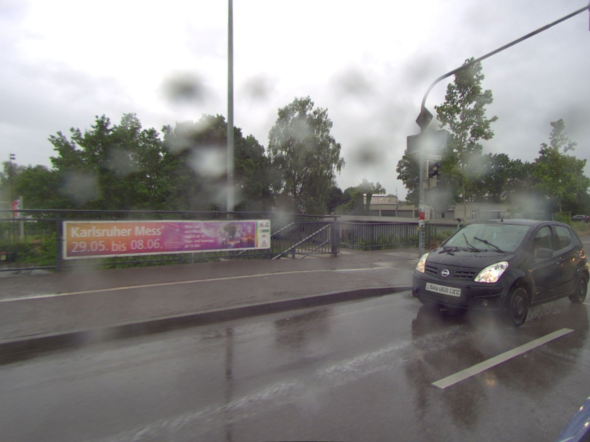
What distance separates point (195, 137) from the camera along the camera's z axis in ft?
119

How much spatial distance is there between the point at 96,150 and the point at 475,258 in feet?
119

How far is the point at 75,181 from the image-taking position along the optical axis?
3227cm

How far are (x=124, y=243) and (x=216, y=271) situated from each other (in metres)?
2.25

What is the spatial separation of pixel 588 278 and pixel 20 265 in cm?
1080

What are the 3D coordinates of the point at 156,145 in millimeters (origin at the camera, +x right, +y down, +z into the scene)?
(-12152, -6416, 32558)

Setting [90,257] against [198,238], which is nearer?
[90,257]

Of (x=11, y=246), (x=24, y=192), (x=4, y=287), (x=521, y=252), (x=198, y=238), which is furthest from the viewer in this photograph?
(x=24, y=192)

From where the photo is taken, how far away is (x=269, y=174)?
48235 mm

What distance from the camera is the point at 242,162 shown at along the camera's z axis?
3716 centimetres

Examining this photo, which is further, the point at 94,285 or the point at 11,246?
the point at 11,246

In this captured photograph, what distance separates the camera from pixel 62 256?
7.86 meters

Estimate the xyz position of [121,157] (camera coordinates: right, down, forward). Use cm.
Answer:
(-1733, -619, 3722)

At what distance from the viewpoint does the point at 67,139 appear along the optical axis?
1242 inches

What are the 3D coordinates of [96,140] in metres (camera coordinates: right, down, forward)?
(-16.11, -6.26, 30.14)

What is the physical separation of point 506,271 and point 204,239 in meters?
6.97

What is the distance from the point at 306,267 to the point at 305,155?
102 feet

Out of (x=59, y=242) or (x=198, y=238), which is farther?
(x=198, y=238)

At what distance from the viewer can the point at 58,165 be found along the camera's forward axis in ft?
113

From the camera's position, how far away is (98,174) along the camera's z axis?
98.2ft

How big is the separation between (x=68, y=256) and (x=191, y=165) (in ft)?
93.9

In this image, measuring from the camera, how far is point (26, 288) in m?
6.31

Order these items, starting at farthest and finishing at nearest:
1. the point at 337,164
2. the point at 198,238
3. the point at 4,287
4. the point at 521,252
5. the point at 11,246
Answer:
1. the point at 337,164
2. the point at 198,238
3. the point at 11,246
4. the point at 4,287
5. the point at 521,252
